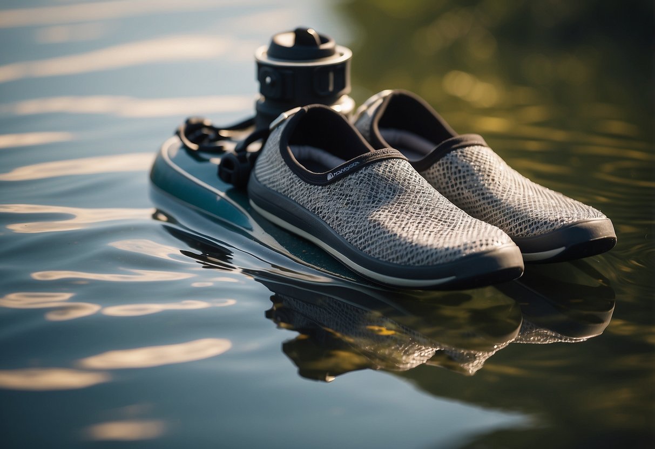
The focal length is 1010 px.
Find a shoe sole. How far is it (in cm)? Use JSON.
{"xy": [378, 268], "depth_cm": 83.2}
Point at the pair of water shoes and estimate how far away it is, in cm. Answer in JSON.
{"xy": [412, 197], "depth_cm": 85.6}
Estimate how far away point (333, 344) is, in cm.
78.9
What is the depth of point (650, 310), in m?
0.836
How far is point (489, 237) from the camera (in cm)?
79.7
